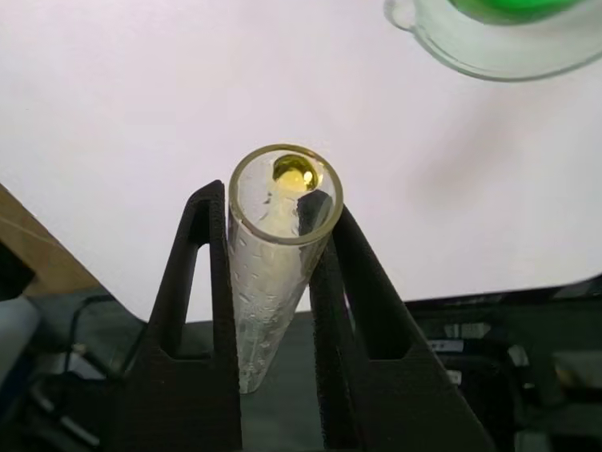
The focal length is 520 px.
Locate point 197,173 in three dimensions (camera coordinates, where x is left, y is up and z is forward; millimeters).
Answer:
(74, 37, 360)

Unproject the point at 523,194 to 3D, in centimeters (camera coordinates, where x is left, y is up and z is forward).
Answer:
(-12.3, 1.8, 31.0)

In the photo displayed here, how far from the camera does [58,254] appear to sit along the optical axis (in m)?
1.955

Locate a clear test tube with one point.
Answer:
(279, 255)

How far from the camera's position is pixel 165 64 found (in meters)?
0.303

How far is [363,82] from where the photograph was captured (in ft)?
0.930

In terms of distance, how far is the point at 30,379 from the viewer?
86.09 inches

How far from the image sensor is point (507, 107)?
27.6 centimetres

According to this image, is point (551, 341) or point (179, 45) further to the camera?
point (551, 341)

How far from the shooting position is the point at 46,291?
7.135 ft

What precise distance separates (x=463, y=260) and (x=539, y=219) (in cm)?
5.5

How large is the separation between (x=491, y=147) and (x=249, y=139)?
13.9 centimetres

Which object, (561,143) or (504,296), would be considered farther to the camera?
(504,296)

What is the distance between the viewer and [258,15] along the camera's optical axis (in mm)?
269

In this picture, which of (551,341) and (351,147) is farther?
(551,341)

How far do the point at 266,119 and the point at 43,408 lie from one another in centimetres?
218.0

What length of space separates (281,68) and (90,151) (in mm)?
172

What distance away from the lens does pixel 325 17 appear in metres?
0.263
